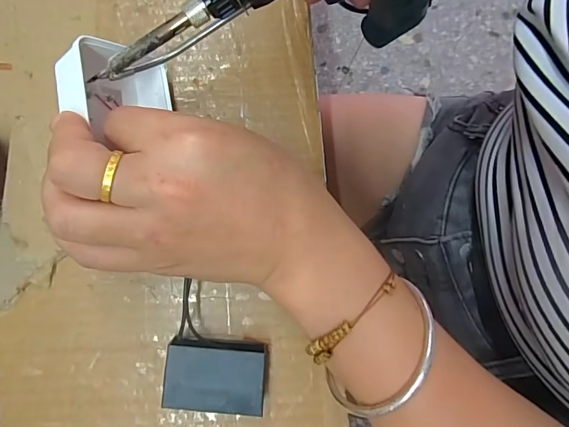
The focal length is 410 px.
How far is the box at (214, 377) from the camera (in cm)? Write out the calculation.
Opposite edges: (163, 377), (267, 377)
True span ≈ 5.1 cm
Span in pixels = 267 − 163 = 104 px
Depth = focal length × true span ÷ span in pixels = 410 × 5.1 ÷ 104 = 20.1 cm
